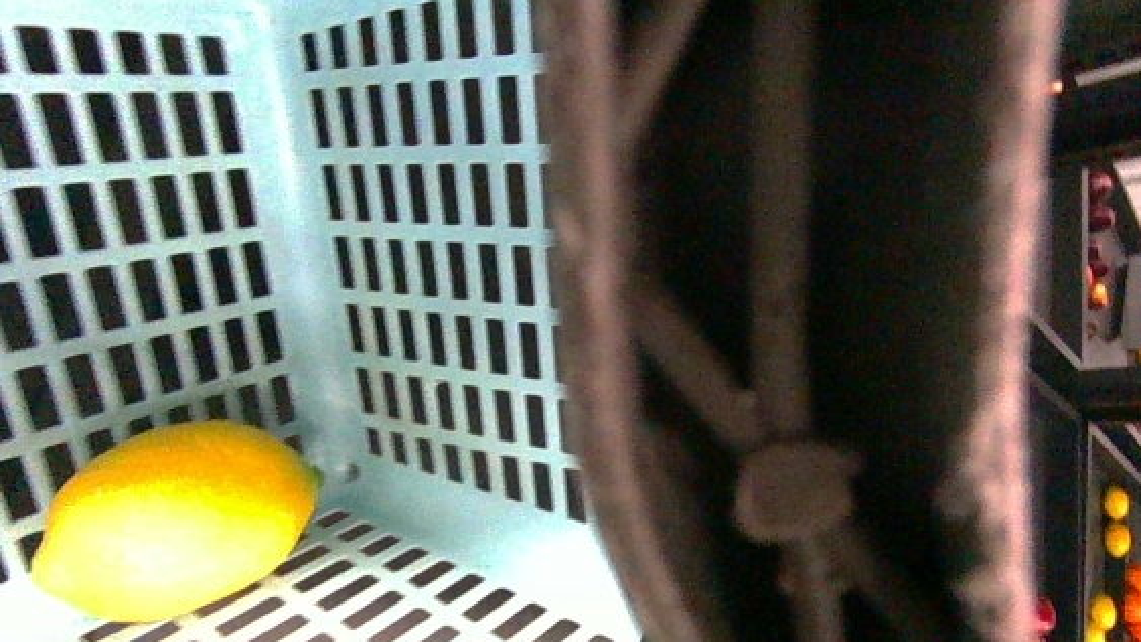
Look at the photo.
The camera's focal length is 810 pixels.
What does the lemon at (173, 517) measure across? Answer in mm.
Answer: ~60 mm
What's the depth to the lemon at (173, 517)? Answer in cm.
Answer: ~25.2 cm
